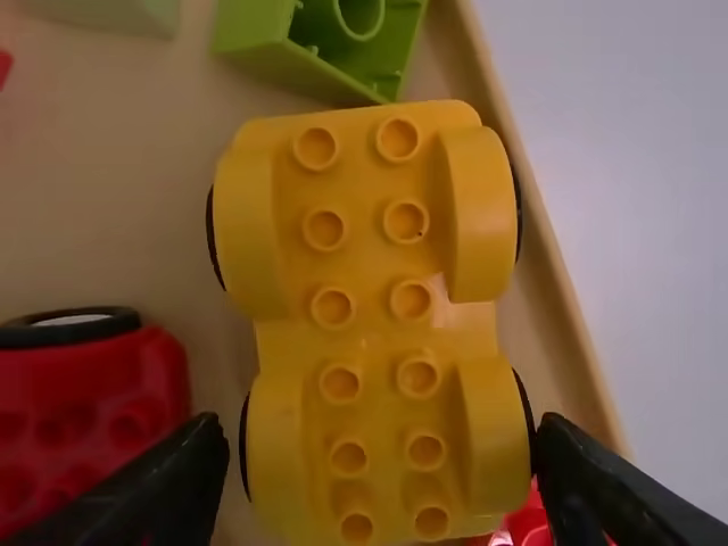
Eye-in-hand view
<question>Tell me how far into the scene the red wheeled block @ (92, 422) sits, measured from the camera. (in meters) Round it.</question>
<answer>approx. 0.10 meters</answer>
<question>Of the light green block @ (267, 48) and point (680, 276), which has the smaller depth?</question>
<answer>the light green block @ (267, 48)</answer>
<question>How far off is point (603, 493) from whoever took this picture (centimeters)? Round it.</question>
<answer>approx. 7 centimeters</answer>
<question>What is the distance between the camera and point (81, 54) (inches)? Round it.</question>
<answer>approx. 4 inches</answer>
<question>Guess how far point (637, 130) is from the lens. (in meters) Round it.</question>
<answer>approx. 0.11 meters</answer>
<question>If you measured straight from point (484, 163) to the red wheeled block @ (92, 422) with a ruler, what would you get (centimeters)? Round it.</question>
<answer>approx. 10 centimeters</answer>
